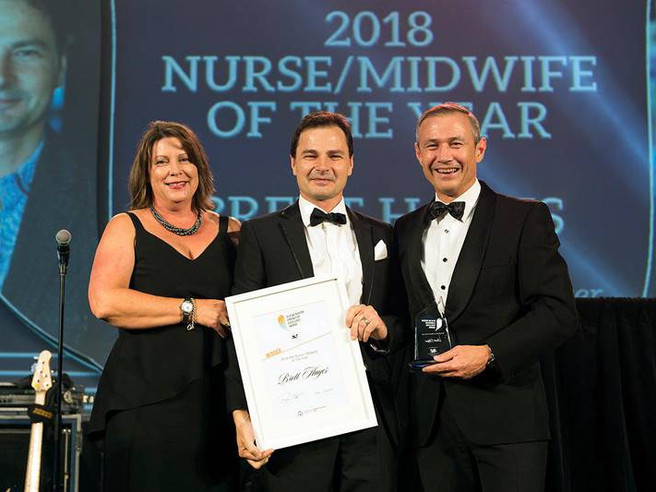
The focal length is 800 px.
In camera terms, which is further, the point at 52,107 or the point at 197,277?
the point at 52,107

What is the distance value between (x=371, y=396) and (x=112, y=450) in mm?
924

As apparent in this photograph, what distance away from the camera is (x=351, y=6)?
208 inches

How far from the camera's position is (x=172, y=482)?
2.72 meters

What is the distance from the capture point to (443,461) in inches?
100

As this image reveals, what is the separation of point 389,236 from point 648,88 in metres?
3.25

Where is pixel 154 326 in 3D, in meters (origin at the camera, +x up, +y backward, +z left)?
(-0.27, -2.72, 0.59)

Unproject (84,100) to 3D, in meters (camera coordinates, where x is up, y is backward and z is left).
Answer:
(0.95, -5.24, 1.59)

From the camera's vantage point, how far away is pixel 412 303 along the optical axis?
8.61 feet

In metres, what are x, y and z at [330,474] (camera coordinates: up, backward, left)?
(-0.69, -2.44, -0.01)

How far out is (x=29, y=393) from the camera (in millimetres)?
3784

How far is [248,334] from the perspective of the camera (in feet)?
8.10

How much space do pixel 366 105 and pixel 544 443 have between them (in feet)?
10.3

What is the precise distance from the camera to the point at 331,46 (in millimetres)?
5266

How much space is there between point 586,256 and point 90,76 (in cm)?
341

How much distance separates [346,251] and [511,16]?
322 centimetres

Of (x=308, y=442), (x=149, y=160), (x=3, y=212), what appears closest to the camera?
(x=308, y=442)

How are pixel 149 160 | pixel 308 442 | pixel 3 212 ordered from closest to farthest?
pixel 308 442 → pixel 149 160 → pixel 3 212

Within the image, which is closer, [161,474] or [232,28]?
[161,474]

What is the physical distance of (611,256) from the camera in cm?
514

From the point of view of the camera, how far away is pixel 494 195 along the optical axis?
272cm

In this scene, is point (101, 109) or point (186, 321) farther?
point (101, 109)

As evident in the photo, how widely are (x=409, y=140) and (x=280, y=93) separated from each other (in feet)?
2.94
